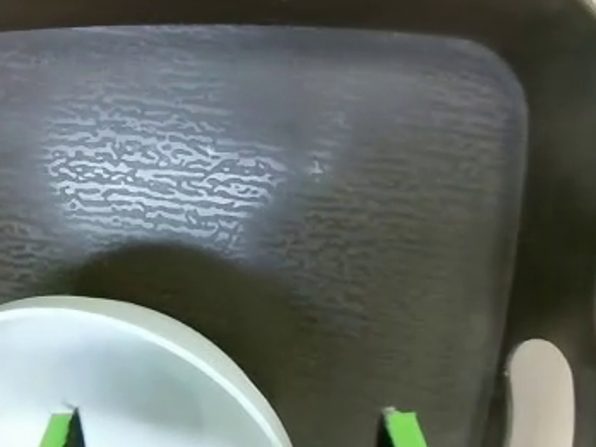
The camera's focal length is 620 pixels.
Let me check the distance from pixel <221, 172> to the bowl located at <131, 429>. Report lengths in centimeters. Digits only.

7.7

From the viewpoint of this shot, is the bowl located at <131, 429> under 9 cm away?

No

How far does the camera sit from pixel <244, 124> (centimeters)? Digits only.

16.7

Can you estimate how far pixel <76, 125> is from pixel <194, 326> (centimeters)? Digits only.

6.9

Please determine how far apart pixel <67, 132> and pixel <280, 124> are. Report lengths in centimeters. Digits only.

6.0

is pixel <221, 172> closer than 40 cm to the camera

Yes

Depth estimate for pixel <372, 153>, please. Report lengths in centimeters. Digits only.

17.1

